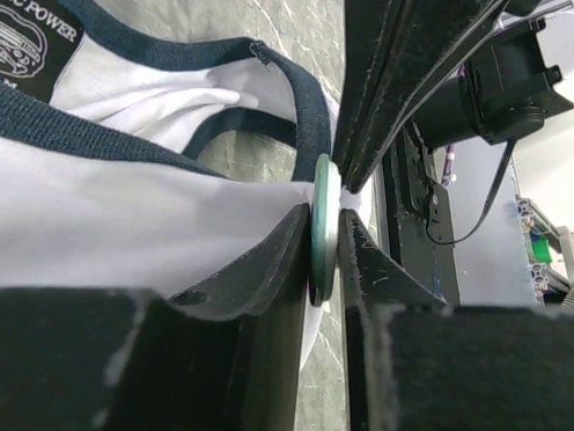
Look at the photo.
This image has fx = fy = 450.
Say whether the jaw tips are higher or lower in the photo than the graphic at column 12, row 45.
lower

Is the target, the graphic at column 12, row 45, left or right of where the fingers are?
left

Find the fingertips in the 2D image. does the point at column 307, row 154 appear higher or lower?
higher

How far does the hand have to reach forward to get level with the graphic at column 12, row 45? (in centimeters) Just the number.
4.9

